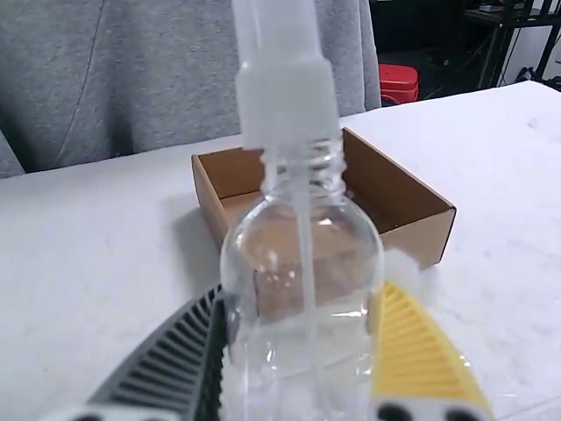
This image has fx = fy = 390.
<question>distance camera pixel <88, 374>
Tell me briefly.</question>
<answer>About 23 centimetres from the camera.</answer>
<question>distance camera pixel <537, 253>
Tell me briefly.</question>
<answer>About 32 centimetres from the camera.</answer>
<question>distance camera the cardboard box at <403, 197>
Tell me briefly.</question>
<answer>About 32 centimetres from the camera.</answer>
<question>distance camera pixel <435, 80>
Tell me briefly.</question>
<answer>About 175 centimetres from the camera.</answer>
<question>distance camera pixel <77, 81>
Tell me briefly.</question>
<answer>About 38 centimetres from the camera.</answer>
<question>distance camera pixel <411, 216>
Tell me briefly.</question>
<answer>About 32 centimetres from the camera.</answer>
